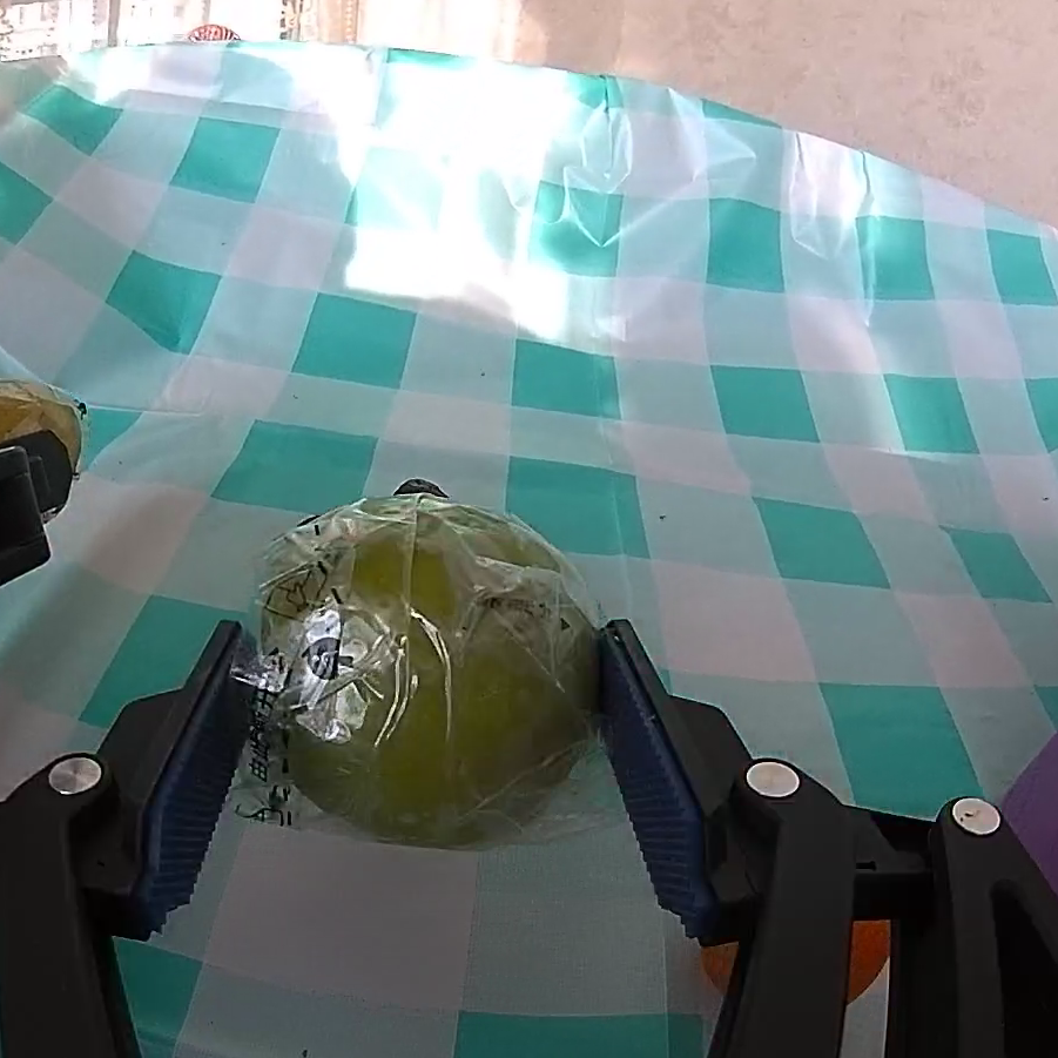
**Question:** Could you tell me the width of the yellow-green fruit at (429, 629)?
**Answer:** around 4.5cm

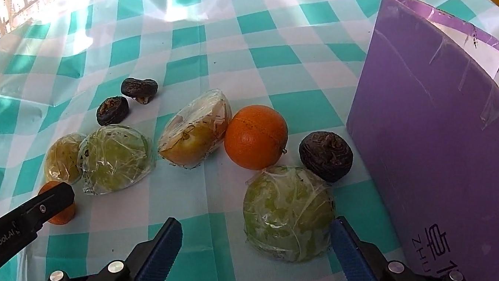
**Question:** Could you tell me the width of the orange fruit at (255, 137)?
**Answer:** around 3.8cm

